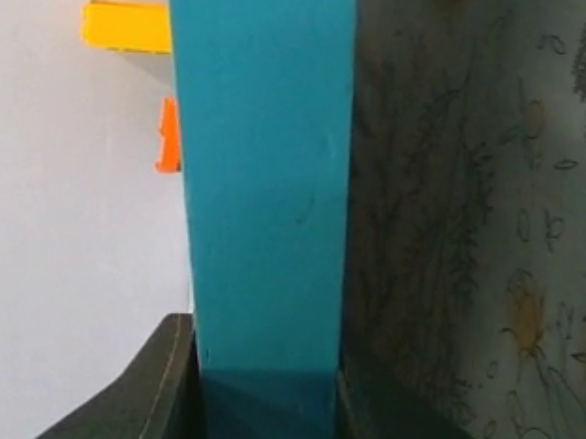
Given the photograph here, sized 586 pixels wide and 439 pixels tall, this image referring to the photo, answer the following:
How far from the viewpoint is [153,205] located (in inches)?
29.41

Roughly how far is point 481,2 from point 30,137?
55.0 centimetres

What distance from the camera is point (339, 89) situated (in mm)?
93

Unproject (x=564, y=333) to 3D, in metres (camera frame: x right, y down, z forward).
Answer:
(0.060, 0.025, 0.180)

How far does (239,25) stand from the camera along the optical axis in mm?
88

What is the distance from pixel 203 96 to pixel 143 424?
3.8cm

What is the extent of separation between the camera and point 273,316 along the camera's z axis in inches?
4.39

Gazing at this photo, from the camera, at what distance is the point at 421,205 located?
260 mm

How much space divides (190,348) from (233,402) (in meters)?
0.010

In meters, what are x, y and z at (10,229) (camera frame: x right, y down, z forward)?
(-0.254, 0.009, 0.720)

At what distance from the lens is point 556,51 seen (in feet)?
0.615

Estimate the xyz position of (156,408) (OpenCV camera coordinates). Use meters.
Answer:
(-0.016, 0.022, 0.095)

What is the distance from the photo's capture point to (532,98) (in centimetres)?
19.7

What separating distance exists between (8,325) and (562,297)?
0.660m

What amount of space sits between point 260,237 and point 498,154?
125 millimetres

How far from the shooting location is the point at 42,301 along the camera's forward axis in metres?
0.750

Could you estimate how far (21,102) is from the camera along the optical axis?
68.6 centimetres

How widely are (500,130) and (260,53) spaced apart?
5.30 inches
